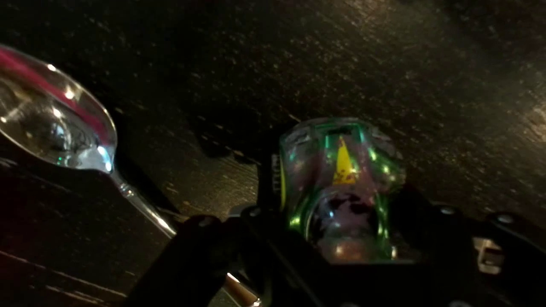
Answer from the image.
Give me the depth of point (200,211).
=> approx. 7.0 in
what depth is point (369,60) at
=> approx. 6.3 in
Given point (368,82) and point (79,289), return the one closer to the camera.
=> point (368,82)
